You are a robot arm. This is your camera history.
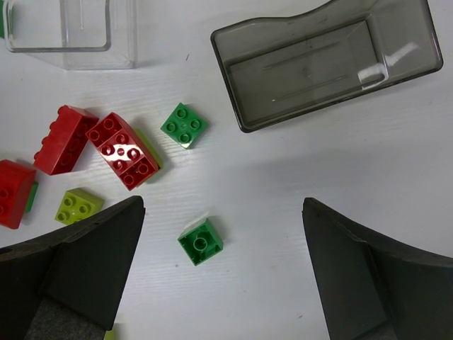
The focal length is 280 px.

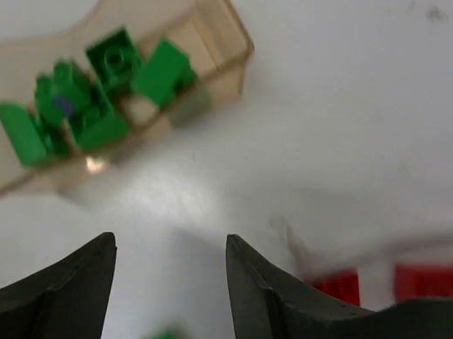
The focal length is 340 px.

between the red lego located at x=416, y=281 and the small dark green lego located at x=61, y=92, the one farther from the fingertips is the red lego.
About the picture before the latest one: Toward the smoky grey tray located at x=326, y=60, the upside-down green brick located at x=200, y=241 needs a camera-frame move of 122mm right, 177mm up and 4mm back.
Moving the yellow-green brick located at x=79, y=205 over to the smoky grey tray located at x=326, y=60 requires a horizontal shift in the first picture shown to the right.
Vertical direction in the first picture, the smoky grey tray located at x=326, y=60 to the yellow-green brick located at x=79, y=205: down.
